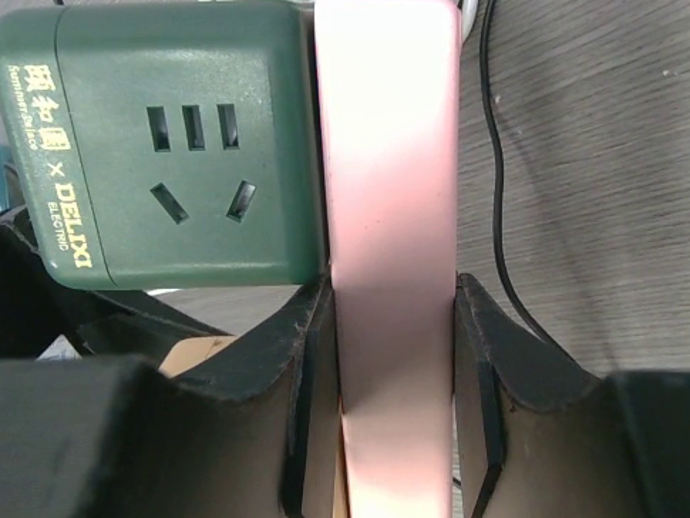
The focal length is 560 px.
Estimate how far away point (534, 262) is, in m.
0.248
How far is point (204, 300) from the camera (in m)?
0.427
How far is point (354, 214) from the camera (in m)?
0.113
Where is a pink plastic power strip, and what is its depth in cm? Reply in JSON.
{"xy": [389, 50], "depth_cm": 10.3}
